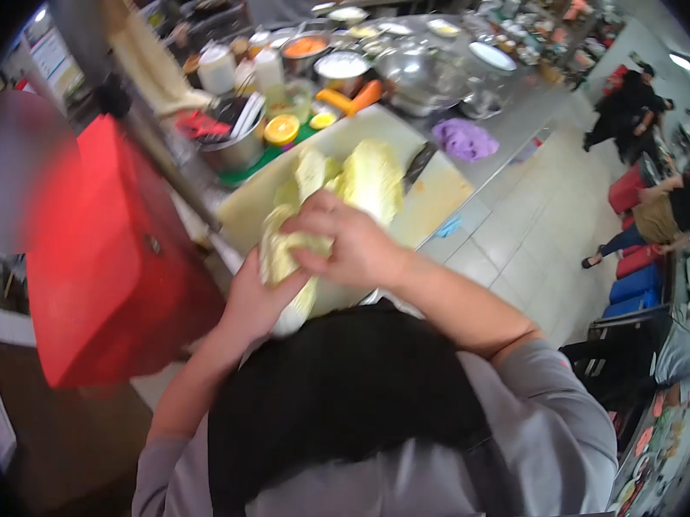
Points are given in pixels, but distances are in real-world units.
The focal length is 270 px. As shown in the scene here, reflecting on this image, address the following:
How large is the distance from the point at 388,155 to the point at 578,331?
191.6 centimetres

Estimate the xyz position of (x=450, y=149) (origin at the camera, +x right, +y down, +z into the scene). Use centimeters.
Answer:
(27.2, -28.5, 60.6)

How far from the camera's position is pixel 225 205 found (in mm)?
517

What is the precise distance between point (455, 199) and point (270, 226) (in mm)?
479

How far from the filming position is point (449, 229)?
3.608 ft

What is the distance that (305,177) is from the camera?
17.65 inches

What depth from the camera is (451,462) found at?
130 millimetres

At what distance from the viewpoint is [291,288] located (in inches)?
12.21

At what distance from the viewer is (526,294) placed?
134.2 centimetres

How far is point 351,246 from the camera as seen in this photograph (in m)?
0.268

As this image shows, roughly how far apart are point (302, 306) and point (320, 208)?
0.131 m

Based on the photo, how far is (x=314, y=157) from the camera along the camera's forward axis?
47.1cm

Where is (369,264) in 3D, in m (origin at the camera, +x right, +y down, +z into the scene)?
(0.025, 0.006, 0.274)

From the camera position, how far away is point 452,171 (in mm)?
607

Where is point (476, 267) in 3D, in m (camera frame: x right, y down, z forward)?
(0.743, 0.050, 1.372)
